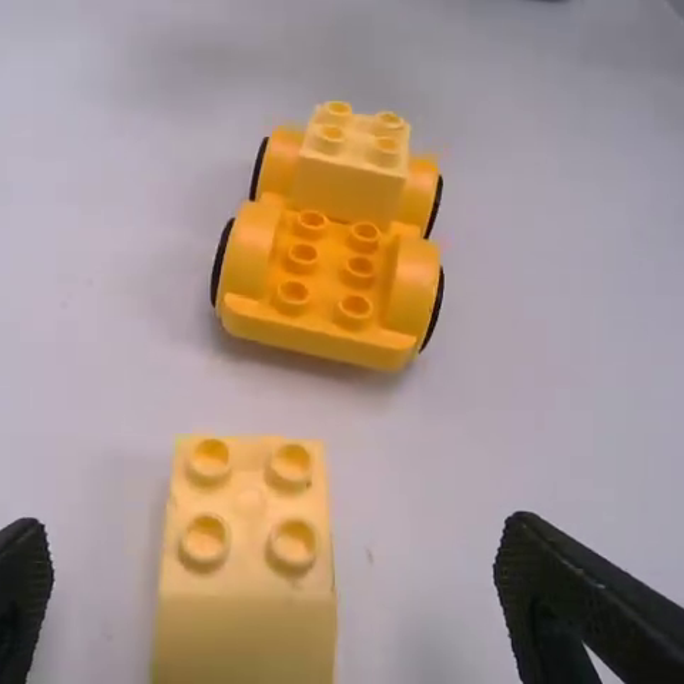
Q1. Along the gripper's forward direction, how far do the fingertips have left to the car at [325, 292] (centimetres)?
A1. approximately 7.3 cm

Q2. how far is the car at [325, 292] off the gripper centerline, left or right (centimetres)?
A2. right 1.4 cm

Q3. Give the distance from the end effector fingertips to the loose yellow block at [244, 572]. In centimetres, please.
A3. approximately 1.1 cm

